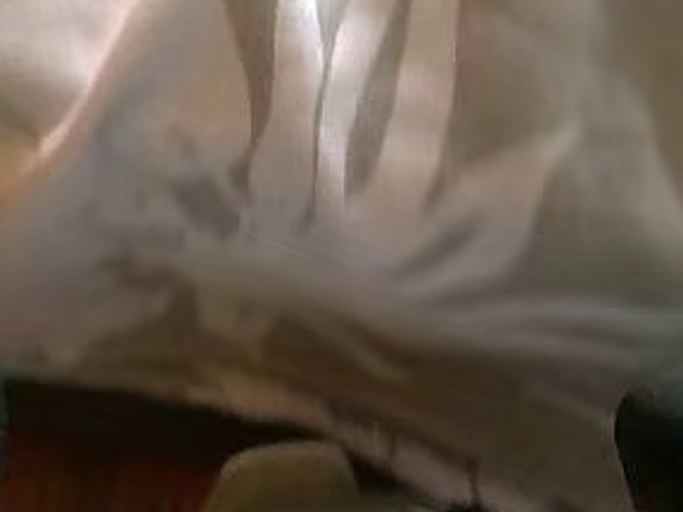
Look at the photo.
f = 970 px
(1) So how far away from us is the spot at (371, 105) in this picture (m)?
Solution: Estimated at 0.145 m.
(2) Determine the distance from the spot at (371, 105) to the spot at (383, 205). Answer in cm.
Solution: Roughly 1.6 cm.
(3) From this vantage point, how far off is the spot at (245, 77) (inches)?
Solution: Roughly 5.6 in.
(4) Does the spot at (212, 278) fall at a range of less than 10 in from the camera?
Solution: Yes.
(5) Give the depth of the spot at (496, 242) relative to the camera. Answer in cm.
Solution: 15.9 cm.
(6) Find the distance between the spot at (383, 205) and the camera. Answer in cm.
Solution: Looks like 15.3 cm.
